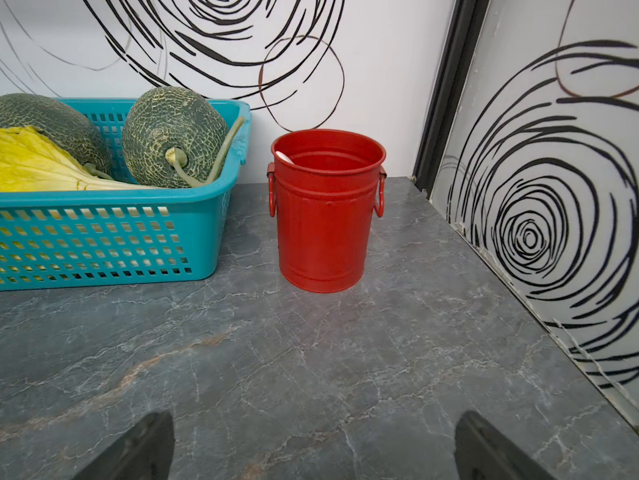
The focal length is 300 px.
Q1. Self-check: in my camera frame, up or down to aim at the red cup?
A1. up

Q2. Please tell me the depth of the red cup as seen from the camera. (in cm) Digits only.
A2. 23.7

